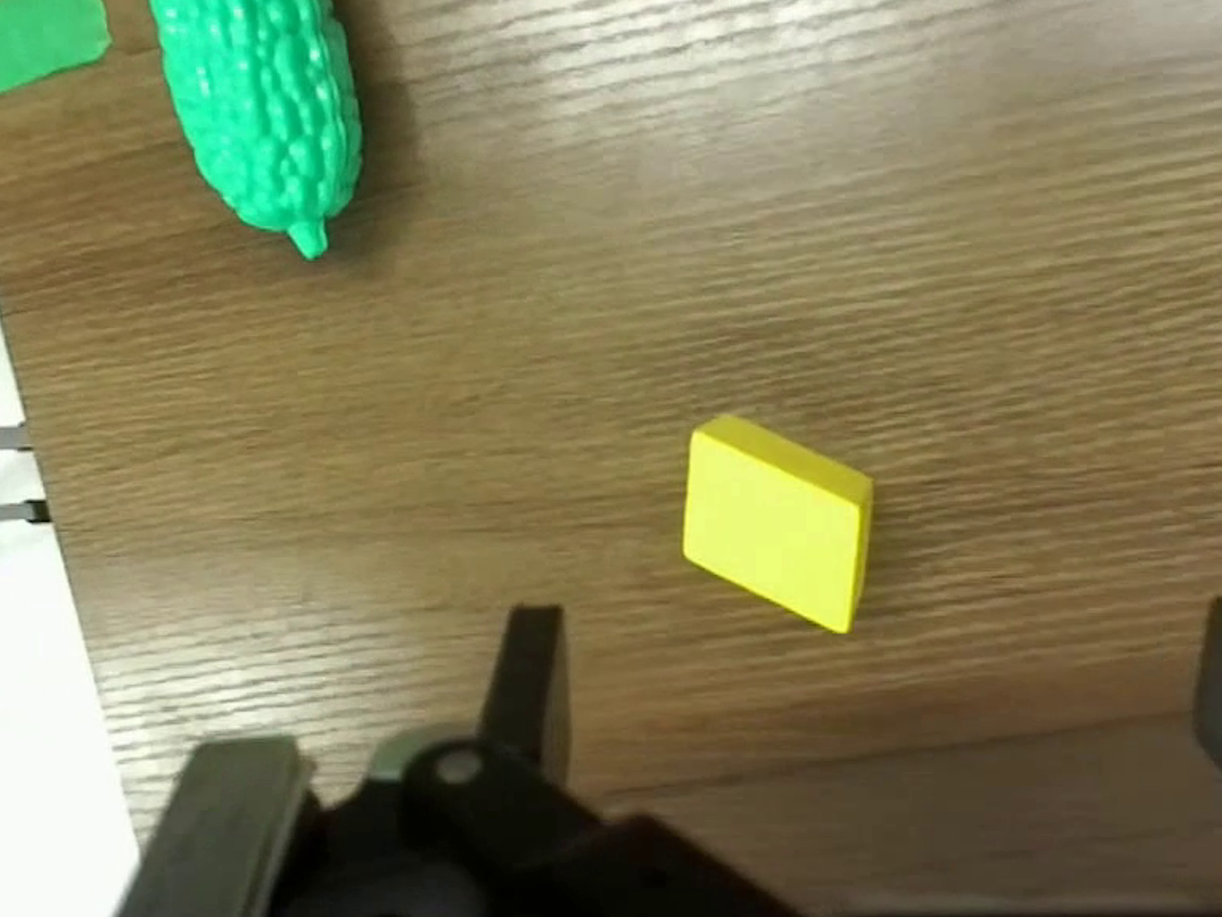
From where the picture was taken, the yellow cube at (775, 500) is about twenty-eight centimetres away.
The real-world width of the yellow cube at (775, 500) is close to five centimetres.
